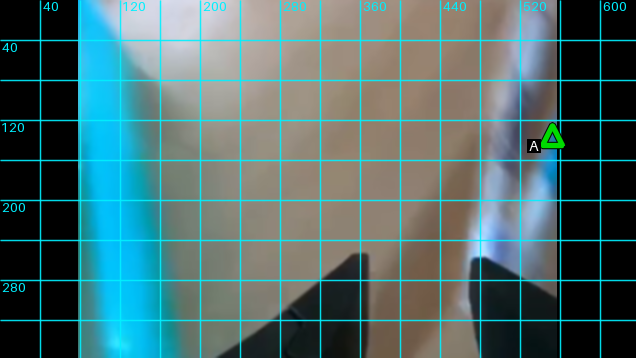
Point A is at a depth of 24.6cm.
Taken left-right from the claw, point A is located 8.7cm to the right.
